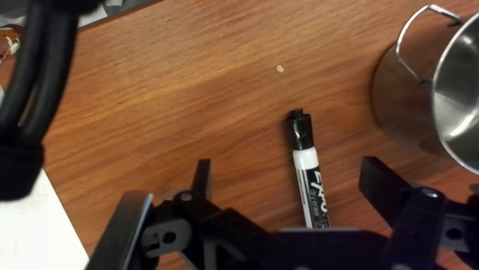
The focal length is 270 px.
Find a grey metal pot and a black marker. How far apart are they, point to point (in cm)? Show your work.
Grey metal pot: pixel (405, 101), depth ≈ 15.8 cm
Black marker: pixel (311, 179), depth ≈ 18.7 cm
Gap across the image ≈ 6.8 cm
Depth gap = 18.7 − 15.8 = 2.9 cm
Straight-line distance = √(gap across the image² + depth gap²) = √(6.8² + 2.9²) = 7.4 cm
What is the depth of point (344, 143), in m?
0.21
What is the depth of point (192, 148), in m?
0.20
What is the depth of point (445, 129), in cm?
20.4
